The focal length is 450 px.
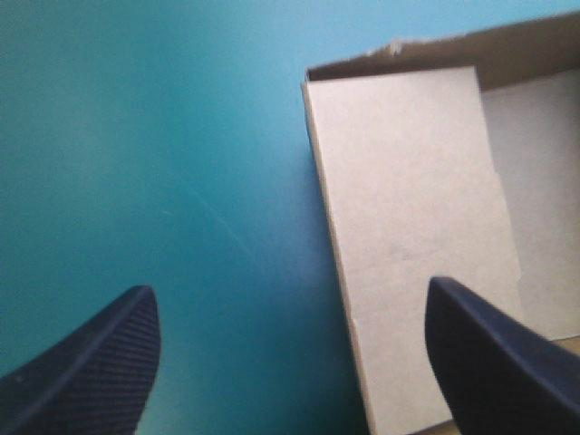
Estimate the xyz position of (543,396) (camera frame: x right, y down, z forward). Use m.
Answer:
(0.039, 0.030, 0.068)

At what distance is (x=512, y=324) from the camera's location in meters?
0.090

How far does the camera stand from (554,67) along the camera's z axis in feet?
0.987

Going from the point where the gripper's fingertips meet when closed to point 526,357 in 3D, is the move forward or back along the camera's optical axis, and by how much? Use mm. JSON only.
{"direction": "back", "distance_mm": 42}

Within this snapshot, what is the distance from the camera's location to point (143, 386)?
0.357 feet

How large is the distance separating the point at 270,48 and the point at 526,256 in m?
0.249

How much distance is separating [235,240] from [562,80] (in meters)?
0.264

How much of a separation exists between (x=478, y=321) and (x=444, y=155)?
0.484ft

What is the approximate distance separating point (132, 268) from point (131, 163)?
8.3 centimetres

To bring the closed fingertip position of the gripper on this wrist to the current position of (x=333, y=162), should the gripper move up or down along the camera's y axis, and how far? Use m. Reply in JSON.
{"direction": "up", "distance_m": 0.047}

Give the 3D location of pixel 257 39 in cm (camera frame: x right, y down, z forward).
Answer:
(-2.3, -12.8, 36.8)

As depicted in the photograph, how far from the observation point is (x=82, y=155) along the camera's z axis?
1.187ft

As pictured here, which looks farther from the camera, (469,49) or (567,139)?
(567,139)

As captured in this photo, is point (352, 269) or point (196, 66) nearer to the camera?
point (352, 269)

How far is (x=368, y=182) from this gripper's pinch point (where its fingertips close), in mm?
104

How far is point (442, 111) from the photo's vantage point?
0.229 m

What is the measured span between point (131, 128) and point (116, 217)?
0.240 feet

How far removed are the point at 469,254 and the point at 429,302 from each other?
11.8 cm

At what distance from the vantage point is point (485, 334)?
0.286ft

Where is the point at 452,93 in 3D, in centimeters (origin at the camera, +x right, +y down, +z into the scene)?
(8.6, -5.3, 23.3)

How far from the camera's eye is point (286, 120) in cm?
35.4

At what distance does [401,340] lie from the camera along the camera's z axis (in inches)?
7.94

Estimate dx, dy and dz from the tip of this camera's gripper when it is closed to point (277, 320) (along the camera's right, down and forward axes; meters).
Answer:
(-0.008, 0.060, 0.208)

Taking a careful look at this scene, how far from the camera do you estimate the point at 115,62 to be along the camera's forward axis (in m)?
0.372
